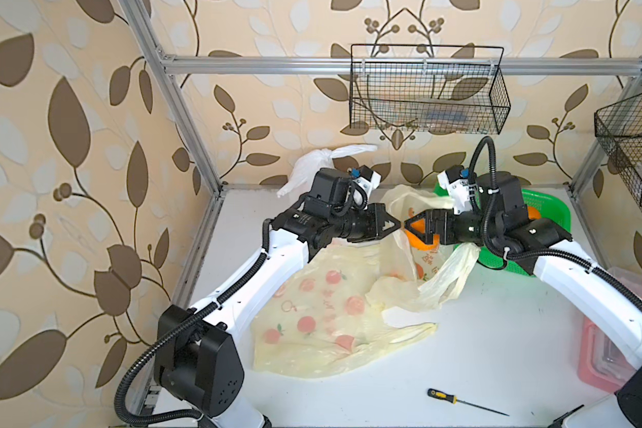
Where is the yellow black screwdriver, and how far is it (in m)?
(432, 392), 0.820 m
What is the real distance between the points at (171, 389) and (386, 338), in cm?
51.7
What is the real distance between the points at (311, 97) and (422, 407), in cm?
80.9
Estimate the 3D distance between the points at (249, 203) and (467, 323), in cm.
75.6
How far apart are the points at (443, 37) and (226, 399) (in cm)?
85.8
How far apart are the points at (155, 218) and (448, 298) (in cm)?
75.0
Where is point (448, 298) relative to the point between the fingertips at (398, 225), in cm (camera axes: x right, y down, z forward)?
9.1, 14.0, -6.8
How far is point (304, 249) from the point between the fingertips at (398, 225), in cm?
27.1
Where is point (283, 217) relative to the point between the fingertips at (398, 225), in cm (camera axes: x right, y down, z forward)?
-19.6, -1.2, -19.1
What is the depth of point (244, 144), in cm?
113.8
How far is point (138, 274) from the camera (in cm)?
89.2
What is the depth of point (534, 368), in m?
0.868
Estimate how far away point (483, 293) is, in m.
0.986
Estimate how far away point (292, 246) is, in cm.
55.6
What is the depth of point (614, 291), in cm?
49.0
